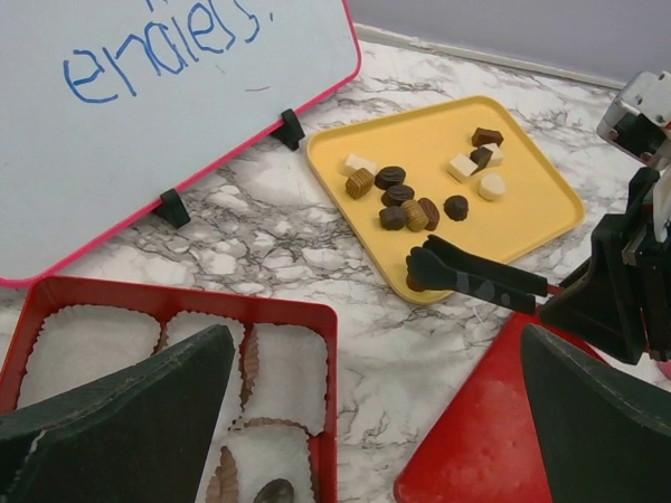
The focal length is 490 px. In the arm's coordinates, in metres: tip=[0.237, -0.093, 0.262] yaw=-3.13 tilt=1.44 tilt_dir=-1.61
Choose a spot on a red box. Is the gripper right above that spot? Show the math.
Red box: at (56, 293)
Spot straight below the gripper: (271, 473)
Offset right in the image ~ -0.162 m
Offset up in the image ~ 0.101 m
Image right, in the arm's axes = (cos(yaw), sin(yaw)) = (cos(-3.13), sin(-3.13)) = (-1.000, -0.012)
Image up, in the arm's axes = (-sin(yaw), cos(yaw)) = (0.012, -1.000)
Move = offset right * image right + offset up * image up = -0.162 * (-1.000, -0.012) + 0.101 * (0.012, -1.000) = (0.163, -0.099) m
New position = tip + move = (0.237, -0.093) + (0.163, -0.099) = (0.400, -0.192) m
Length of the move = sqrt(0.163**2 + (-0.099)**2) = 0.191 m
Lined up (within 0.02 m)? 0.191 >= 0.02, so no
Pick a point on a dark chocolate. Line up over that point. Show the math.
Dark chocolate: at (398, 192)
Spot straight below the gripper: (271, 473)
Offset right in the image ~ 0.092 m
Offset up in the image ~ 0.277 m
Image right, in the arm's axes = (cos(yaw), sin(yaw)) = (cos(-3.13), sin(-3.13)) = (-1.000, -0.012)
Image up, in the arm's axes = (-sin(yaw), cos(yaw)) = (0.012, -1.000)
Move = offset right * image right + offset up * image up = 0.092 * (-1.000, -0.012) + 0.277 * (0.012, -1.000) = (-0.089, -0.278) m
New position = tip + move = (0.237, -0.093) + (-0.089, -0.278) = (0.148, -0.371) m
Length of the move = sqrt((-0.089)**2 + (-0.278)**2) = 0.292 m
Already lined up (within 0.02 m)? 0.292 >= 0.02, so no
